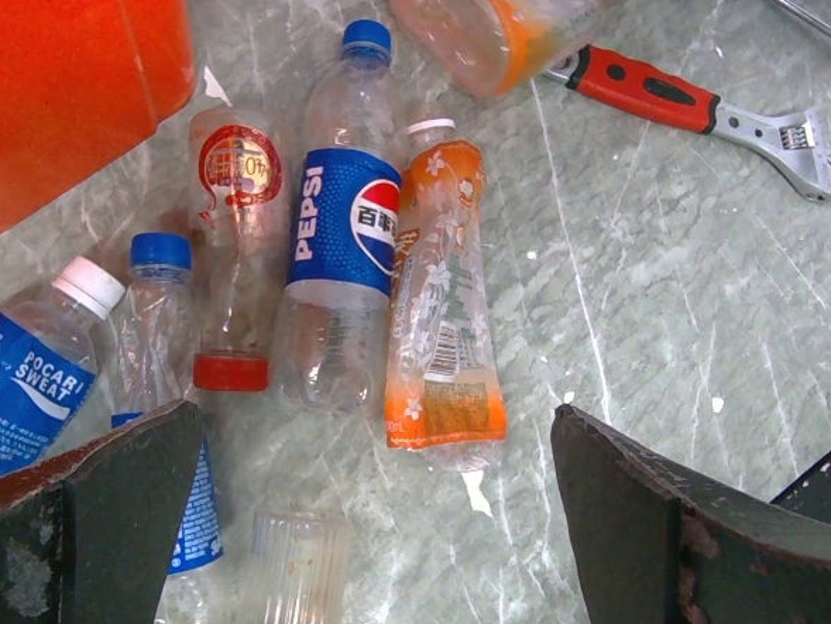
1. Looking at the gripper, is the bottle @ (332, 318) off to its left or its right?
Left.
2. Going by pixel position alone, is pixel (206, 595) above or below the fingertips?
Below.
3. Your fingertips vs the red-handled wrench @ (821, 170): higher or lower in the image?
Lower.
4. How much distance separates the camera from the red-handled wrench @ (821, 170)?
Around 432 millimeters.
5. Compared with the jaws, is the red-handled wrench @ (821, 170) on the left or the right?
Right.
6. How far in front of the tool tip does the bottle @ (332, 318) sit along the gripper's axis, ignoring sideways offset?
Around 127 millimeters.
